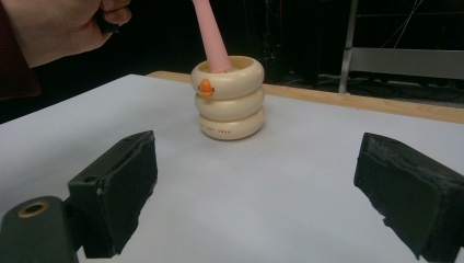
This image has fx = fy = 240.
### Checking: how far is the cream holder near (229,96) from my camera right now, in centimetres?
30.4 cm

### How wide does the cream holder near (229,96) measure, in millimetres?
93 mm

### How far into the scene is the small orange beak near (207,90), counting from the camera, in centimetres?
29.7 cm

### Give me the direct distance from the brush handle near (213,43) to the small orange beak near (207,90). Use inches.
2.4 in

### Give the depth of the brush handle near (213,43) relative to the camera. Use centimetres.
30.4 cm

